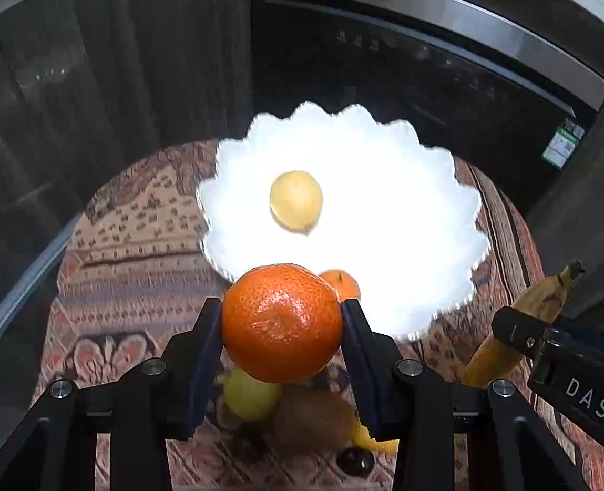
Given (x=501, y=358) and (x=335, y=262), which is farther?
(x=335, y=262)

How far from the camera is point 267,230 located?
0.334 m

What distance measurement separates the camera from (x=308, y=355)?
10.0 cm

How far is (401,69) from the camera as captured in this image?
1.399 feet

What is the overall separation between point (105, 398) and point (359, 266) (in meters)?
0.282

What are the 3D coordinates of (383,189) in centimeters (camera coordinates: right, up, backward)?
(9.6, 6.5, -36.7)

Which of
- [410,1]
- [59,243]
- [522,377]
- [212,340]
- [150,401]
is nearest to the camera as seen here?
[150,401]

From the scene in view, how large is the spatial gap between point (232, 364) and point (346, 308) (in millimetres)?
191

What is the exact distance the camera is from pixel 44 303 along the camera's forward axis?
0.372m

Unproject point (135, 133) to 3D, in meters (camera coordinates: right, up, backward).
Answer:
(-0.253, 0.170, -0.426)

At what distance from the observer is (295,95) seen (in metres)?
0.561

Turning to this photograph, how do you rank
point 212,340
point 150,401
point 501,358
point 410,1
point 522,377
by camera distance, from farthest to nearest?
1. point 410,1
2. point 522,377
3. point 501,358
4. point 212,340
5. point 150,401

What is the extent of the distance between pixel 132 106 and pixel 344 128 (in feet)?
1.006

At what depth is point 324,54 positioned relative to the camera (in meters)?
0.466

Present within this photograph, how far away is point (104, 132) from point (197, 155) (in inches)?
5.68

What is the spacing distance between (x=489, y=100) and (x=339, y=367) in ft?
1.391

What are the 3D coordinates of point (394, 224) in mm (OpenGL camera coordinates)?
(104, 22, -351)

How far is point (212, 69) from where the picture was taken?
1.673 feet

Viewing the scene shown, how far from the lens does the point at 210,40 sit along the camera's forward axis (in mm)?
461

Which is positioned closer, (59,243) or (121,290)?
(121,290)

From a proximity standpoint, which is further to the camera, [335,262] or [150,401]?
[335,262]

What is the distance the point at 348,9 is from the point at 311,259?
1.235ft

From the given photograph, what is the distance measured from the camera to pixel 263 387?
0.223 m
